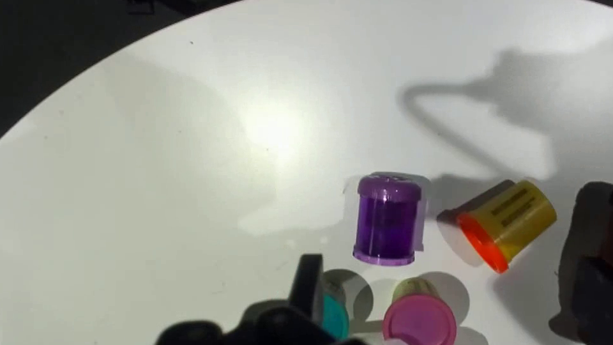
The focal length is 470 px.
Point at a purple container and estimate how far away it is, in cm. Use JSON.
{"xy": [389, 193], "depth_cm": 32.3}
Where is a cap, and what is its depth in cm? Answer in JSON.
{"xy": [418, 321], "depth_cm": 32.7}
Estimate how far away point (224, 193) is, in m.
0.37
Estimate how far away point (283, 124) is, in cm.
36.1
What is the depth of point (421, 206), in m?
0.36
